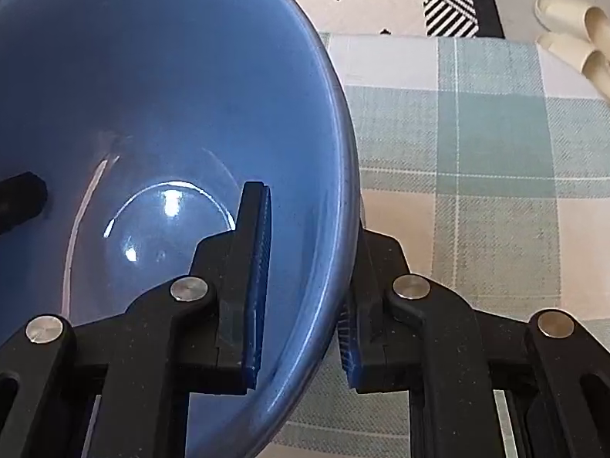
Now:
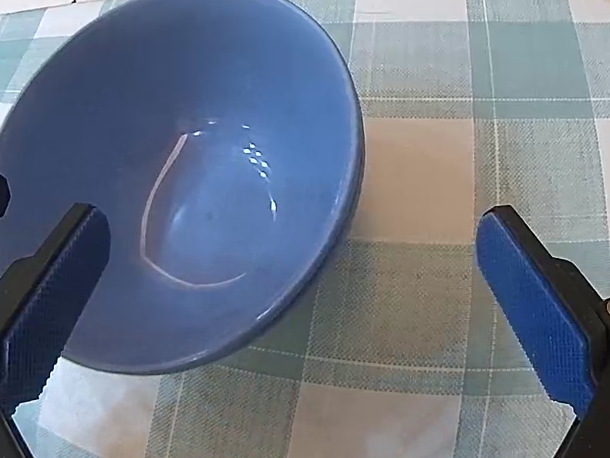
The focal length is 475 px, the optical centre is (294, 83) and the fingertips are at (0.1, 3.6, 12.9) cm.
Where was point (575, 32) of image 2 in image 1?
[546, 107]
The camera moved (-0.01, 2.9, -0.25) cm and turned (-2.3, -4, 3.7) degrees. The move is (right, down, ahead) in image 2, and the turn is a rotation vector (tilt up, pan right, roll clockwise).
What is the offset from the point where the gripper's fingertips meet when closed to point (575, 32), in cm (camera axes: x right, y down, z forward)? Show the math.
Same point in image 1: (546, 107)
Lens distortion: too large to triangulate
Depth ≈ 28.9 cm
Right of the camera ≈ 19.7 cm
Down from the camera ≈ -3.6 cm
Offset = (right, down, depth) − fingertips = (19.7, -3.6, 28.9) − (0.1, 3.6, 12.9) = (19.6, -7.2, 16.0) cm
Is that point where the fingertips would close? no
